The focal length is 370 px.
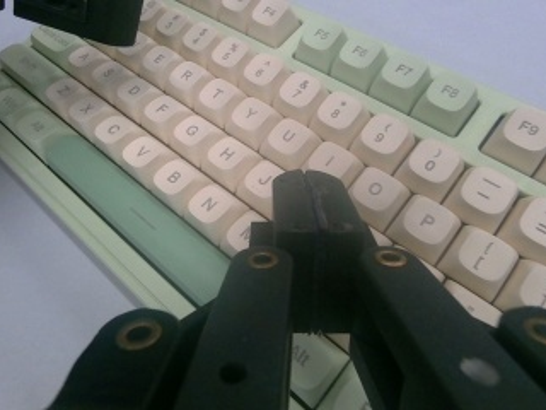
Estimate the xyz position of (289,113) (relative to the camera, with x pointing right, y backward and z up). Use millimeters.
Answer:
(6, -145, 36)

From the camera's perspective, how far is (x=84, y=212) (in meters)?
0.141

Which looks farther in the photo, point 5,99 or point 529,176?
point 5,99

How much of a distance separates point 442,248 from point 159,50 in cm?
14.3

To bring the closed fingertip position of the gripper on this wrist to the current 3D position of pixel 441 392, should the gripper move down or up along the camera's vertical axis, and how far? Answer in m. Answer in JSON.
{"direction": "down", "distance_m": 0.016}

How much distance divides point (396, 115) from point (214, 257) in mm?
85

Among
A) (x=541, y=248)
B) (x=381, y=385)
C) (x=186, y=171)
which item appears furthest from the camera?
(x=186, y=171)

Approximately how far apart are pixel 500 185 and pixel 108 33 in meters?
0.142

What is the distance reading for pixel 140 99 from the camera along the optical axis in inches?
6.12

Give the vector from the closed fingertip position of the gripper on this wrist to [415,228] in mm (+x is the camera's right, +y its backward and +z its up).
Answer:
(34, -3, -1)

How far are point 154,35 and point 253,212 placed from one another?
4.24 inches

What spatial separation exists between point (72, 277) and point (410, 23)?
213 millimetres

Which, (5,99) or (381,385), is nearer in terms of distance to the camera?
(381,385)

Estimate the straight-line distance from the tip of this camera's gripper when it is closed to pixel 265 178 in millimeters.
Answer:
28

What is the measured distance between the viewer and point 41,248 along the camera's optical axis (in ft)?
0.527

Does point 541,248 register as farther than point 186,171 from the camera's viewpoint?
No

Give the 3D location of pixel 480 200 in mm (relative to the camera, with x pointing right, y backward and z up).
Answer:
(64, -114, 1)

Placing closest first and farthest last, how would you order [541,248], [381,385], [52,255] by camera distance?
[381,385]
[541,248]
[52,255]

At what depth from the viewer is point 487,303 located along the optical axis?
10.5 cm

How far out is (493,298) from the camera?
107 mm

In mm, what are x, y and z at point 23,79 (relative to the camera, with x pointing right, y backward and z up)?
(-116, -172, 58)

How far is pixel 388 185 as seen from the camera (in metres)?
0.122

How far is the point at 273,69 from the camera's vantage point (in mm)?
149

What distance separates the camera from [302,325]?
78mm

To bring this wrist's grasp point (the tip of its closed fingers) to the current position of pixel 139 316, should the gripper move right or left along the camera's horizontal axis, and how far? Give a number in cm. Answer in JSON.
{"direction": "left", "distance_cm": 3.2}

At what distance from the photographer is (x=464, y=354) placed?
48 millimetres

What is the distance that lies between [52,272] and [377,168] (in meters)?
0.138
